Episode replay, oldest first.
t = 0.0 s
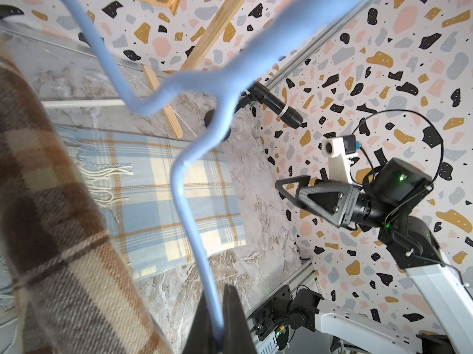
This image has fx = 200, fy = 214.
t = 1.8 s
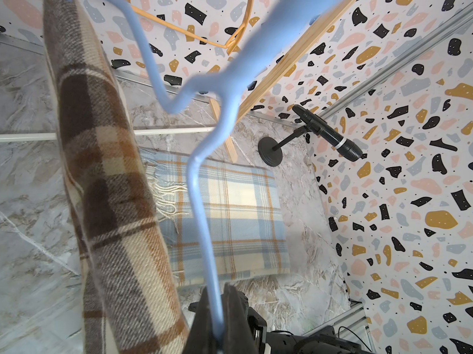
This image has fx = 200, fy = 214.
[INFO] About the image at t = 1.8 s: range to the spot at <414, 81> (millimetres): 711
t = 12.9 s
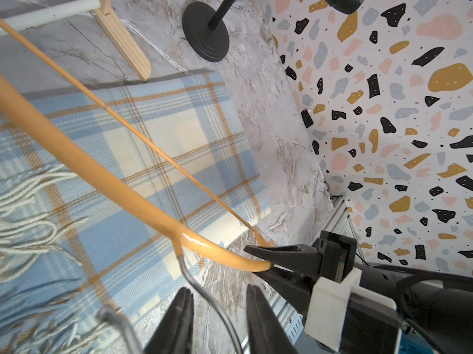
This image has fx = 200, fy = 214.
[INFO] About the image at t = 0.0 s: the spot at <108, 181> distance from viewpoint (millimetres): 388
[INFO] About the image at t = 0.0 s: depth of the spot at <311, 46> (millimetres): 784
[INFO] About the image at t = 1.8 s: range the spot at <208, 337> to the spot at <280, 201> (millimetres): 664
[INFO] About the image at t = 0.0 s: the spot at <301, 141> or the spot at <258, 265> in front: spot at <258, 265>
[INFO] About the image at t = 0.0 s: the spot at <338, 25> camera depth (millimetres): 732
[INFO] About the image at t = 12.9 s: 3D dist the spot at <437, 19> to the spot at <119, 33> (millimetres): 627
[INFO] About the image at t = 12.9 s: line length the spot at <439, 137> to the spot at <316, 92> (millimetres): 317
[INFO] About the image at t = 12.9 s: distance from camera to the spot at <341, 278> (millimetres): 189
